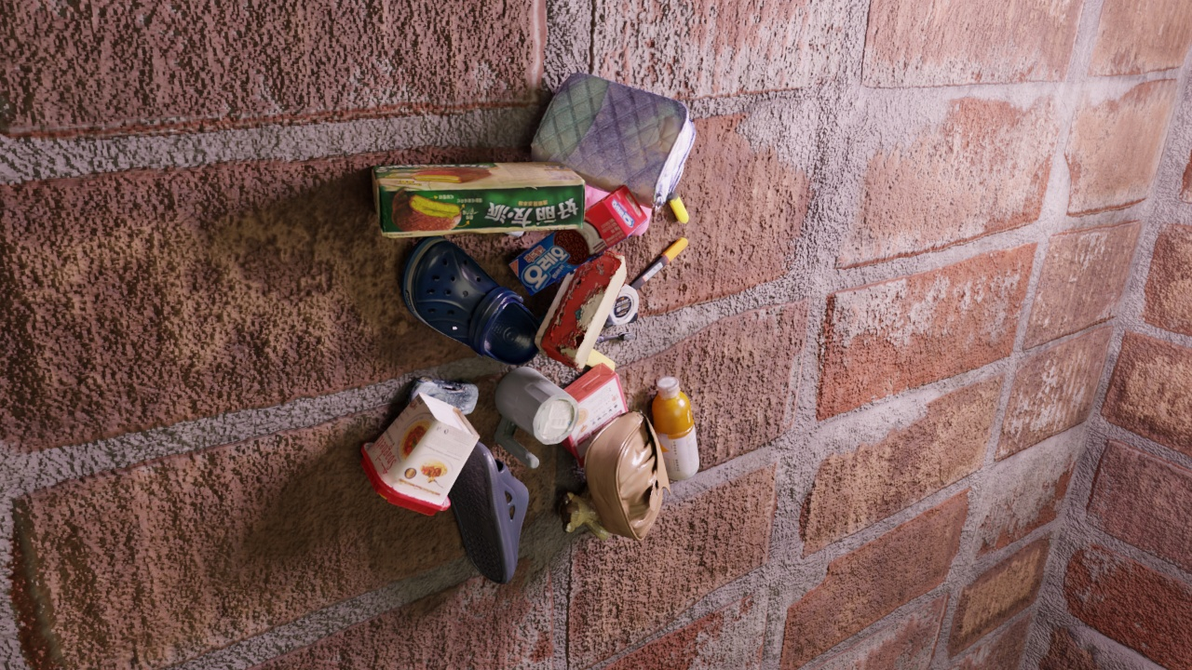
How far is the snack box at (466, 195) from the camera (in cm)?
101.8
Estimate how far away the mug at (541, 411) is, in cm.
122.9
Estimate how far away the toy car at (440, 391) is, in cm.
117.3
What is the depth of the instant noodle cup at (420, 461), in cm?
112.4
